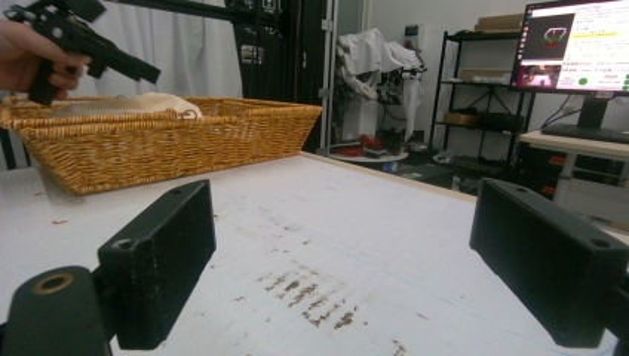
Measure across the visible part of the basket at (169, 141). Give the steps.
True size ≈ 36.5 cm
Edge pixels: (26, 146), (303, 144)
Apparent size = √((303 - 26)² + (146 - 144)²) = 277 px
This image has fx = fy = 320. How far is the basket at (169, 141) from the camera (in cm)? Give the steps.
Depth = focal length × true size / apparent size = 320 × 36.5 / 277 = 42.2 cm
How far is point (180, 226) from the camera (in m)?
0.080
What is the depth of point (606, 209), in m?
1.350
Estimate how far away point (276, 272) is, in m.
0.229
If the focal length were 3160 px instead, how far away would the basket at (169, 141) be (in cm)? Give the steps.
Depth = focal length × true size / apparent size = 3160 × 36.5 / 277 = 416.4 cm
